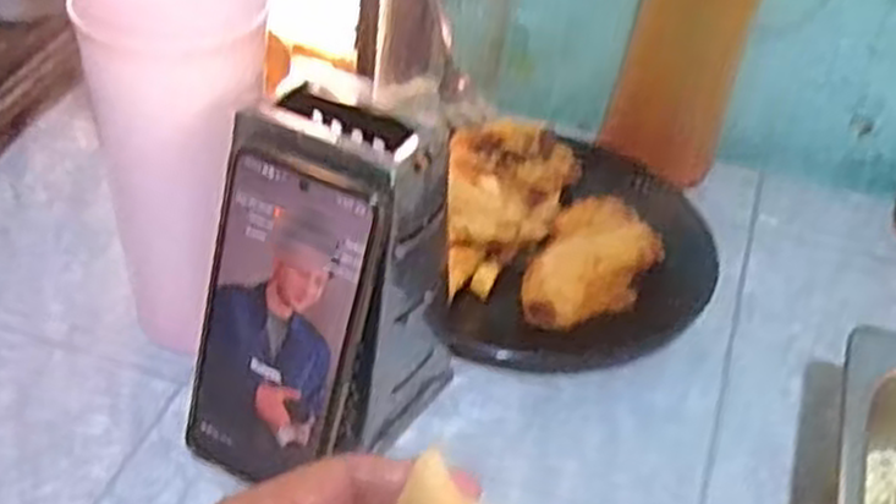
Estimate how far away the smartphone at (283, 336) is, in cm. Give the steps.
Edges: (306, 161), (253, 482)
Physical size parallel to the image plane ≈ 14.9 cm
Size in pixels = √((306 - 253)² + (482 - 161)²) = 325 px
Focal length ≈ 950 px
Distance = focal length × physical size / size in pixels = 950 × 14.9 / 325 = 43.6 cm
